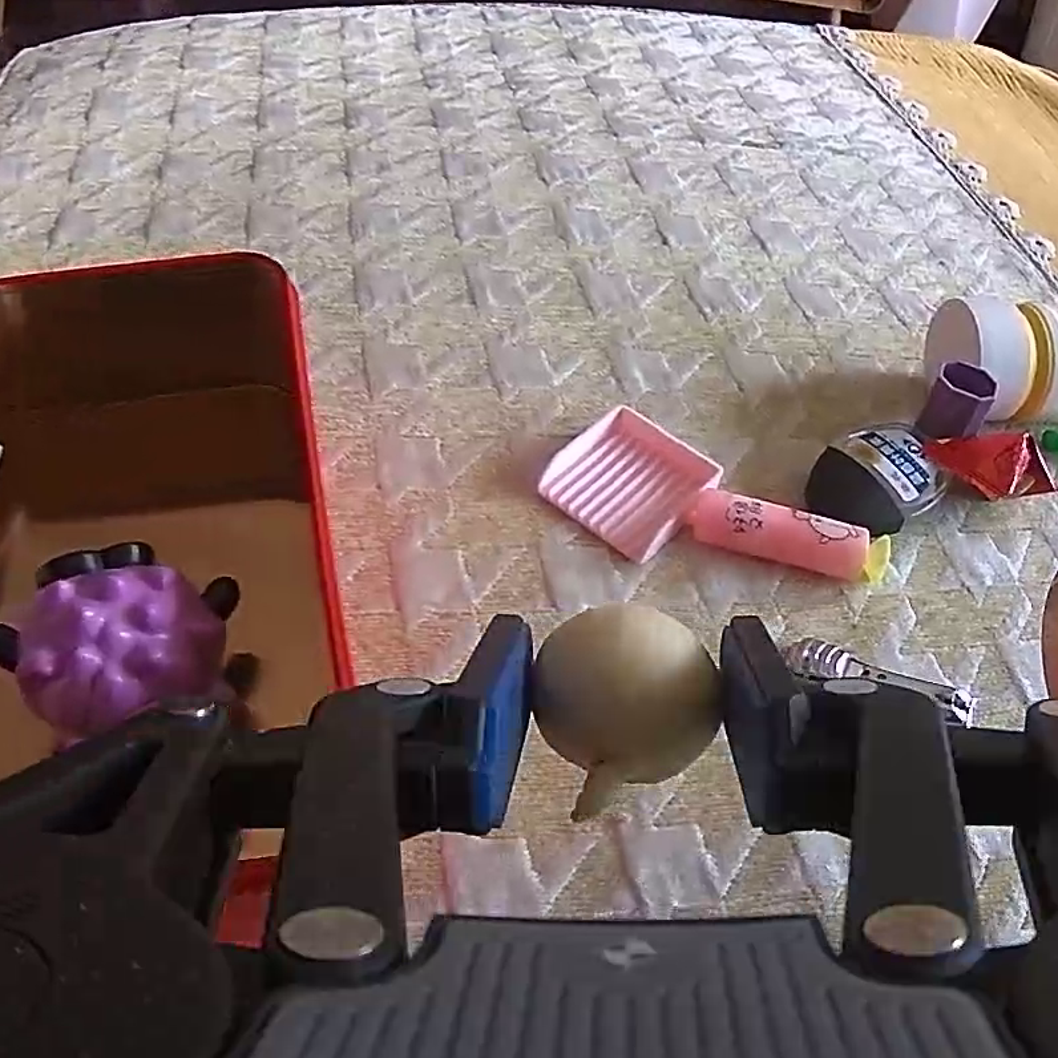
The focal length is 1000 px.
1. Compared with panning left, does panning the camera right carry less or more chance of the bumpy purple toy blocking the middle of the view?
less
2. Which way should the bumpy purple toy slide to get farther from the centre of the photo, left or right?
left
